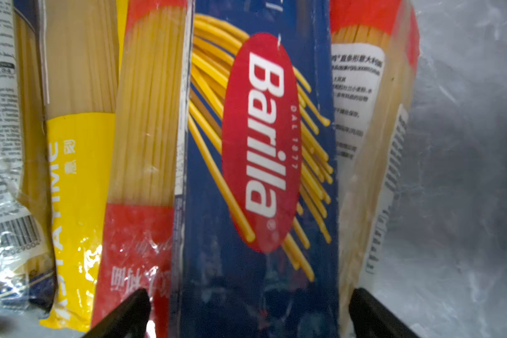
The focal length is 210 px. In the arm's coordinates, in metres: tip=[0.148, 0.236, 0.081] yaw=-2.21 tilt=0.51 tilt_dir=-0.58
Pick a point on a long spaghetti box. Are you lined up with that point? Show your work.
Long spaghetti box: pixel (259, 161)
Going straight down, the gripper lands at: (246, 298)
Error right in the picture ≈ 0.005 m
Error up in the picture ≈ 0.056 m
Picture right, in the arm's axes = (cos(yaw), sin(yaw)) = (cos(-2.21), sin(-2.21)) = (-0.597, -0.803)
Picture up, in the arm's axes = (-sin(yaw), cos(yaw)) = (0.803, -0.597)
Move = error right * picture right + error up * picture up = 0.005 * (-0.597, -0.803) + 0.056 * (0.803, -0.597) = (0.042, -0.037) m
New position = tip + move = (0.148, 0.236) + (0.042, -0.037) = (0.190, 0.199) m
Distance to move = sqrt(0.042^2 + (-0.037)^2) = 0.056 m
Lined up (within 0.02 m)? 0.056 >= 0.02, so no
